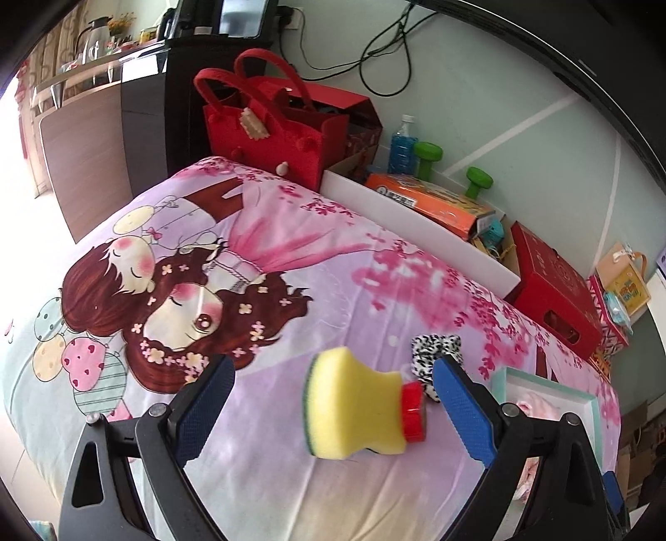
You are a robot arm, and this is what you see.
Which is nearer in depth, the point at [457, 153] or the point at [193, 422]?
point at [193, 422]

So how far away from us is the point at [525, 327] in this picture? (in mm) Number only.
343

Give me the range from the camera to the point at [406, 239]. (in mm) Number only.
427

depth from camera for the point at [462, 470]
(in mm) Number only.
185

